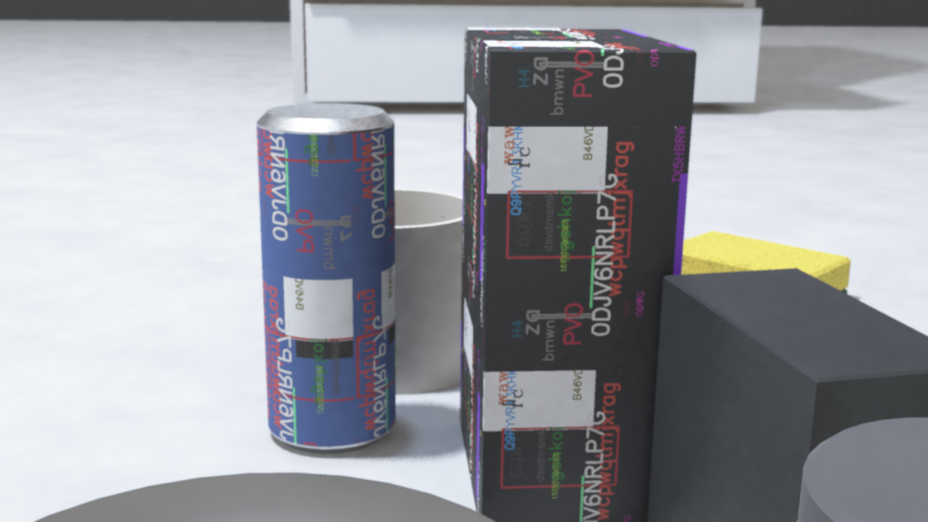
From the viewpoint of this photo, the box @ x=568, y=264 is 34.6 centimetres away.
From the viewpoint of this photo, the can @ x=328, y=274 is 41.0 centimetres away.
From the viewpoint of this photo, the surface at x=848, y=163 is 107.5 centimetres away.
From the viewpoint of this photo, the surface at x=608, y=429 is 36.3 centimetres away.
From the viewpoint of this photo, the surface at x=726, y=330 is 30.0 centimetres away.
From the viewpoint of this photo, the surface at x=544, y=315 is 35.0 centimetres away.
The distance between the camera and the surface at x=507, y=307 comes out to 34.9 centimetres.
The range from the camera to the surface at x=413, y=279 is 48.1 centimetres.
